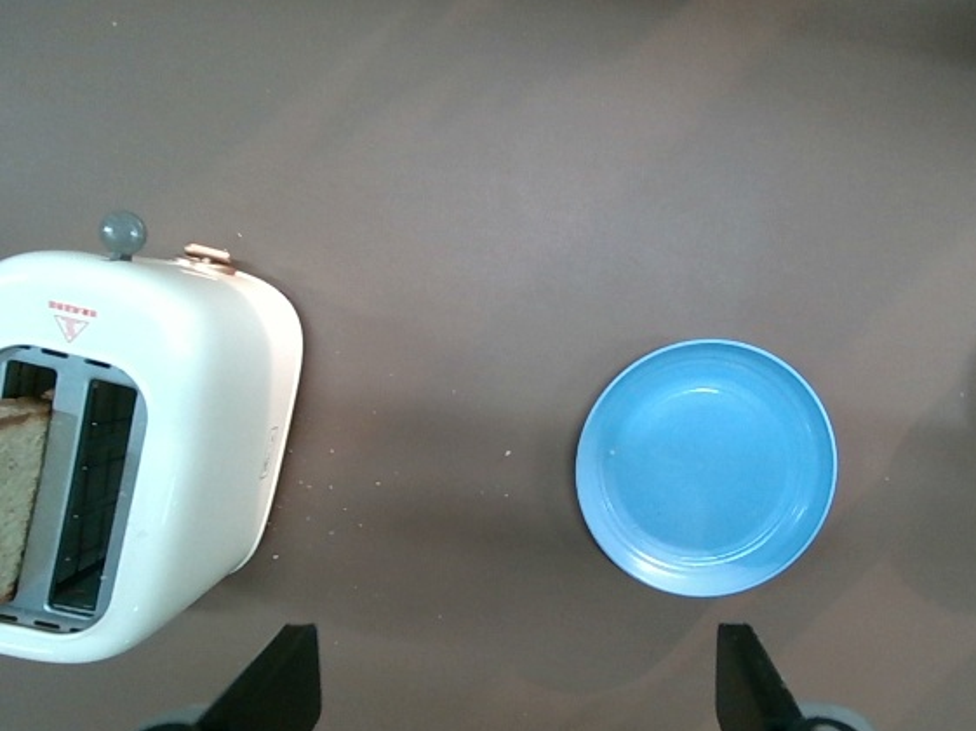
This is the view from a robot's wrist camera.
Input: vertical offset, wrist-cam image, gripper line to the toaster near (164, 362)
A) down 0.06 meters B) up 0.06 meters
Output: B)
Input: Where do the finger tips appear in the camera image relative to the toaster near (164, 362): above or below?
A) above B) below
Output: B)
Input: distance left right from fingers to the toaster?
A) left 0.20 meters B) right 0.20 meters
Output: A)
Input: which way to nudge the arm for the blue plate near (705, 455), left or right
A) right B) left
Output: A)
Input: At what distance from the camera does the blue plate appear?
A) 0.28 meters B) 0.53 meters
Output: B)
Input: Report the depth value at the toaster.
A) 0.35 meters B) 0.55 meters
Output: A)
